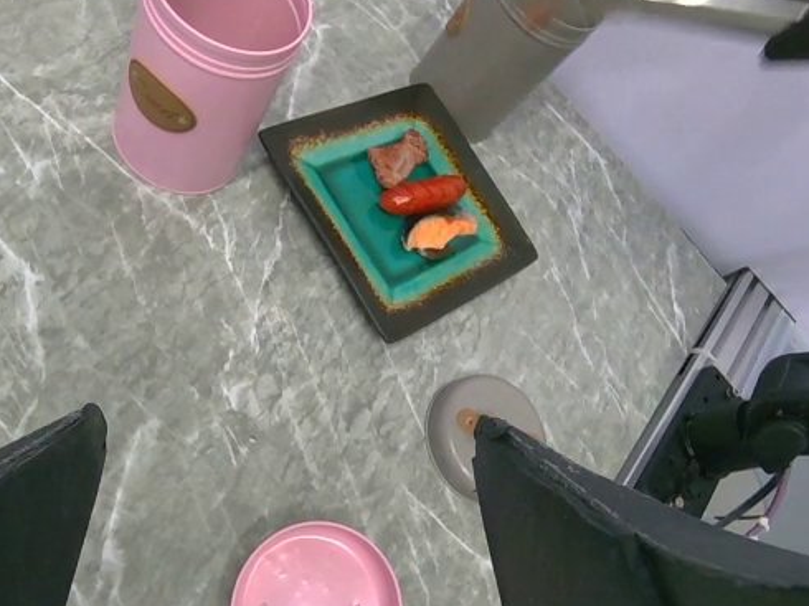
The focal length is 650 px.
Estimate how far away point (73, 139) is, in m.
0.488
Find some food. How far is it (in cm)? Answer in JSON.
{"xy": [435, 194], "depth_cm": 56.7}
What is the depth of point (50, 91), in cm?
49.4
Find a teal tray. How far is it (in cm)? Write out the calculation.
Position in the image: (405, 289)
Opposite edges: (342, 107), (464, 301)
Span in pixels = sqrt((464 - 342)^2 + (301 - 107)^2) = 229 px
Real span ≈ 20.6 cm
Distance = focal length * real span / span in pixels = 650 * 20.6 / 229 = 58.5 cm
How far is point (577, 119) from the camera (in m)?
0.762
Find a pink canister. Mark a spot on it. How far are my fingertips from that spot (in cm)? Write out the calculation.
Where the fingertips would meet: pixel (287, 427), depth ≈ 14.9 cm
Pink canister: pixel (225, 15), depth ≈ 46.2 cm
Ahead = object depth - fingertip depth = 46.2 - 14.9 = 31.3 cm
Right of the fingertips ≈ -5.7 cm
Down from the fingertips ≈ -25.9 cm
Total distance = sqrt(ahead^2 + right^2 + down^2) = sqrt(31.3^2 + (-5.7)^2 + (-25.9)^2) = 41.0 cm
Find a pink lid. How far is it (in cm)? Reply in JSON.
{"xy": [317, 603], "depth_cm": 43.2}
